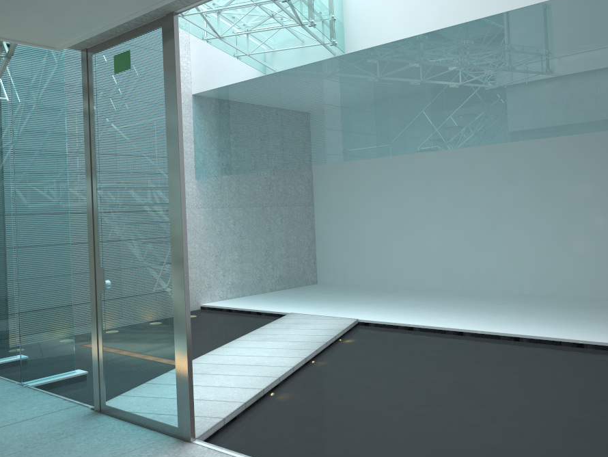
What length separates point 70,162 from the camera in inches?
141

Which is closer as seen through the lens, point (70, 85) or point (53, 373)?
point (70, 85)

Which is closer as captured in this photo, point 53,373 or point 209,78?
point 53,373

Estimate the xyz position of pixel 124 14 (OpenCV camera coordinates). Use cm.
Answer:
(-83, -98, 275)

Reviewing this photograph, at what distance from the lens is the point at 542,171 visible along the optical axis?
277 inches

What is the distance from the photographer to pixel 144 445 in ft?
9.50

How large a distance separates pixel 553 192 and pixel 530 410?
14.0 feet

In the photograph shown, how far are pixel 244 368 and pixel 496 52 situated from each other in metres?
3.25

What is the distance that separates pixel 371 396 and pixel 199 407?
102cm

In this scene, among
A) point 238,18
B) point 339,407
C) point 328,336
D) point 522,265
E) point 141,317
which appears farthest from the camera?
point 522,265

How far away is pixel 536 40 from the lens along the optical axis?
4769mm

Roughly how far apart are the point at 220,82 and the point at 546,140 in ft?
12.8

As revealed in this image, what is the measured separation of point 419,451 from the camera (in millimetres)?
2810

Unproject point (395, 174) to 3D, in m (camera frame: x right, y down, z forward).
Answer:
(1.27, -0.74, 8.37)

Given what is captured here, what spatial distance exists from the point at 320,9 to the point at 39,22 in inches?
117

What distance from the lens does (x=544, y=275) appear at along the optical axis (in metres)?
7.10

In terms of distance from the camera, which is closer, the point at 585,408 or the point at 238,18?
the point at 585,408

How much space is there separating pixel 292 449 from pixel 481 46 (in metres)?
3.71

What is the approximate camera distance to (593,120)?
4.52 m

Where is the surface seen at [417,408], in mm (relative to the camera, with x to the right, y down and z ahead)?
(633, 1002, 3430)

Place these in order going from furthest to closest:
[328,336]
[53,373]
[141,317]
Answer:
[328,336] > [53,373] > [141,317]

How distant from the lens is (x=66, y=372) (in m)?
3.68

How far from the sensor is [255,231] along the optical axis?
331 inches
